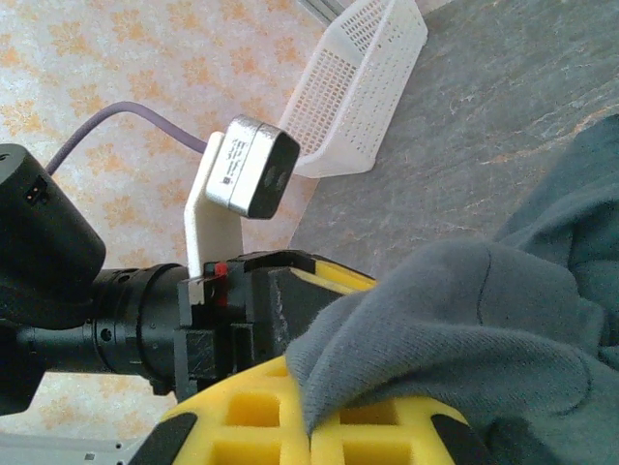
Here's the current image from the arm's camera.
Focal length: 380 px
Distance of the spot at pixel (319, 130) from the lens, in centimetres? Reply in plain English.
Seen from the camera, the spot at pixel (319, 130) lies at a depth of 77 centimetres.
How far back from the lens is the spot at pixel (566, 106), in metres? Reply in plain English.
The camera is separated from the spot at pixel (566, 106) by 0.37 metres.
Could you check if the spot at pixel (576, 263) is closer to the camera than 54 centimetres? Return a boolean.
True
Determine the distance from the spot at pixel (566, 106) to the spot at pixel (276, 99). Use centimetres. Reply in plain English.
A string stretched from the spot at pixel (566, 106) to the spot at pixel (276, 99) would measure 53 centimetres.
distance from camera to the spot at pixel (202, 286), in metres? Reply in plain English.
The spot at pixel (202, 286) is at a depth of 0.15 metres.
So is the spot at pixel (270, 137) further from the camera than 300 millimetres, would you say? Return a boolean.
False
